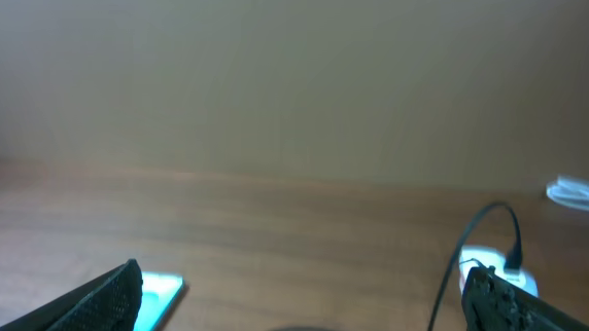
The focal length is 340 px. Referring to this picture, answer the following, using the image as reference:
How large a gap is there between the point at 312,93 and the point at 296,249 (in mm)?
288

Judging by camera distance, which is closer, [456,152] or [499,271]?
[499,271]

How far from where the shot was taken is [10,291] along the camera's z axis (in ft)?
1.436

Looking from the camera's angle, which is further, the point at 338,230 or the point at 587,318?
the point at 338,230

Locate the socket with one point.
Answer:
(497, 263)

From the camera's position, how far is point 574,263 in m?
0.446

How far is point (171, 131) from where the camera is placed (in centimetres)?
71.7

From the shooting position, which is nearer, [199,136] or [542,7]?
[542,7]

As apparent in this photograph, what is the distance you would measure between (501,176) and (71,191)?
83.9cm

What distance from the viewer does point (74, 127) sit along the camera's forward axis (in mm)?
767

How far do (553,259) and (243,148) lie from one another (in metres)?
0.553

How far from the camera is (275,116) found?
2.145ft

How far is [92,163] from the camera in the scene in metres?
0.802

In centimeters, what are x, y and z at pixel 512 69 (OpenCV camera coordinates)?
(35.8, -15.8, 53.1)

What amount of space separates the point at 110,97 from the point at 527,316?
31.43 inches

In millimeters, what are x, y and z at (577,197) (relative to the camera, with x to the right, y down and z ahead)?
(498, 57, 569)

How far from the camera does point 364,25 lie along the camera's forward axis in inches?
21.64

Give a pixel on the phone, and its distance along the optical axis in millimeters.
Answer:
[159, 299], 404 millimeters

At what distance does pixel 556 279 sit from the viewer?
0.421 m
